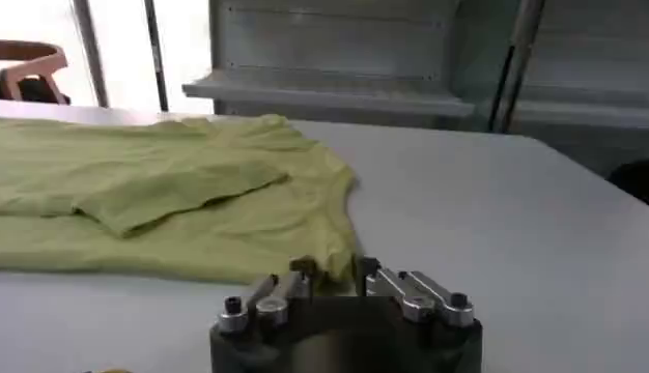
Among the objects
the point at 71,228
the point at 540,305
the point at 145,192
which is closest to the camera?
the point at 540,305

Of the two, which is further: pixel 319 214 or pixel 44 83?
pixel 44 83

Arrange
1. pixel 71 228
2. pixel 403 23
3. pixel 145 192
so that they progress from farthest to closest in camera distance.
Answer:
pixel 403 23, pixel 145 192, pixel 71 228

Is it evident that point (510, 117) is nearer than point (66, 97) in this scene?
Yes

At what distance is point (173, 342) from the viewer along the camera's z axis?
175mm

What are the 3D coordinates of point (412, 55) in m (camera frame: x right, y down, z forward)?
(0.345, -0.514, 1.356)

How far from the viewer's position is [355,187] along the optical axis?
1.158 feet

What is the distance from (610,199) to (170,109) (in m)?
1.79

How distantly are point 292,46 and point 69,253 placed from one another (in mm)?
1297

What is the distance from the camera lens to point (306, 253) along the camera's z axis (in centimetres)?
24.8

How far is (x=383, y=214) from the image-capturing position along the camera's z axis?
1.001 feet

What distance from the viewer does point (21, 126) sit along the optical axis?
45.0 centimetres

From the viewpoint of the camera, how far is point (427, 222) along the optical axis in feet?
0.98

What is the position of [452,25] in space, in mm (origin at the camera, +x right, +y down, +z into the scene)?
(479, -601, 1288)

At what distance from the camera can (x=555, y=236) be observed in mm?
288

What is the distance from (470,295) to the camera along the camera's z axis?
0.717ft

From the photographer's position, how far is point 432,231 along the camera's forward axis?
11.26 inches

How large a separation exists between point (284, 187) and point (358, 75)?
1.15m

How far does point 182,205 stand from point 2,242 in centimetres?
12.0

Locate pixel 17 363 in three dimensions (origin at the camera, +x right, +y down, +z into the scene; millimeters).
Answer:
(-146, 84, 161)

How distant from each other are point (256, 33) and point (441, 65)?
74.0 cm

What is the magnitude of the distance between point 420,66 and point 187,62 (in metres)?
1.07
